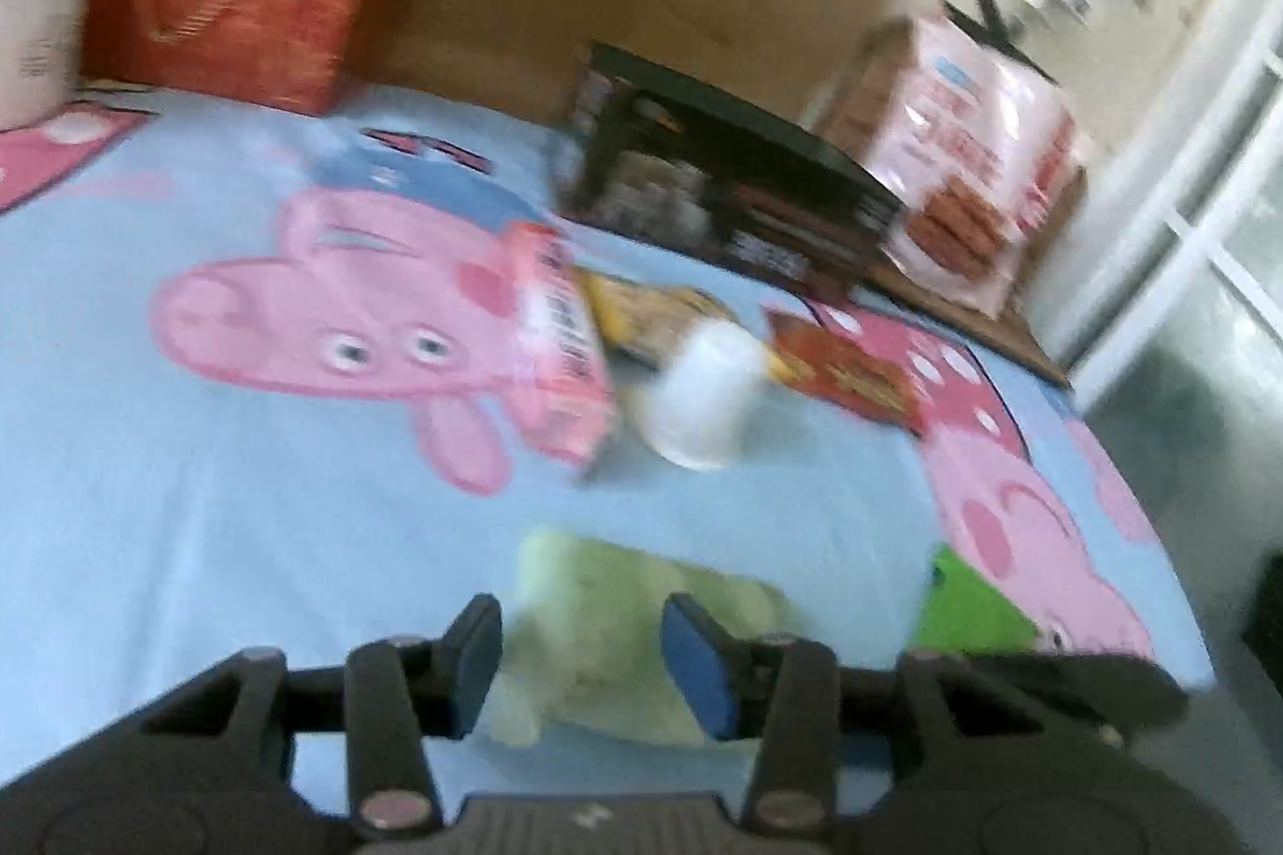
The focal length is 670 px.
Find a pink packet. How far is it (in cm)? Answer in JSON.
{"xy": [556, 340], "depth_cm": 22.1}
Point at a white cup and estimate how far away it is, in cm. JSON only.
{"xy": [700, 400], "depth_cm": 22.5}
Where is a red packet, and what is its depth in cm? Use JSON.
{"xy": [845, 370], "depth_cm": 32.0}
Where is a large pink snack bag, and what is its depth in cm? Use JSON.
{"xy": [968, 154], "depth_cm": 44.6}
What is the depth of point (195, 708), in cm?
7.5
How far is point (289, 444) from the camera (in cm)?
17.7
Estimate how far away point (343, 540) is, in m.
0.165
